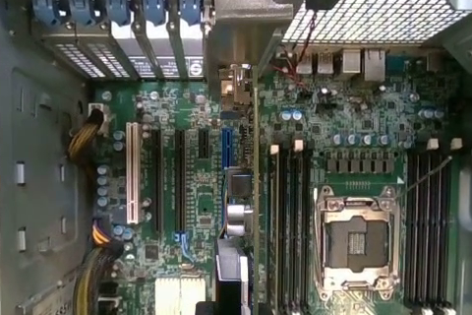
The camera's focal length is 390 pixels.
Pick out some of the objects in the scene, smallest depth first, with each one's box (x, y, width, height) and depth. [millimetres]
- black yellow cable bundle: [68, 108, 36, 56], 271 mm
- black yellow cable bundle: [91, 222, 20, 24], 309 mm
- black memory slot: [276, 150, 12, 164], 332 mm
- black memory slot: [299, 151, 13, 161], 335 mm
- black memory slot: [174, 130, 13, 102], 336 mm
- black memory slot: [150, 129, 14, 103], 336 mm
- black memory slot: [264, 155, 13, 152], 338 mm
- black memory slot: [439, 164, 13, 139], 339 mm
- black memory slot: [427, 153, 15, 153], 340 mm
- black memory slot: [413, 154, 18, 151], 340 mm
- black memory slot: [269, 154, 13, 158], 340 mm
- black memory slot: [411, 155, 13, 152], 342 mm
- black memory slot: [404, 154, 15, 153], 342 mm
- silver CPU socket: [316, 186, 84, 114], 342 mm
- black memory slot: [288, 152, 13, 159], 343 mm

